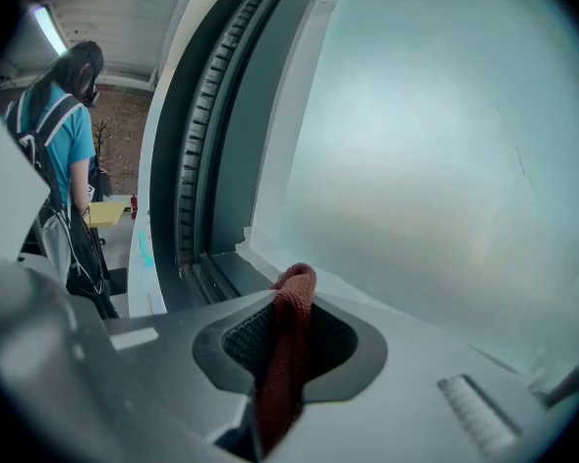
Prompt: Find the cloth. Give the pixel, then the depth in mm.
Response: column 287, row 352, 90 millimetres

Prompt: depth of pixel column 415, row 187
A rough figure will do.
Response: 75 millimetres, roughly.

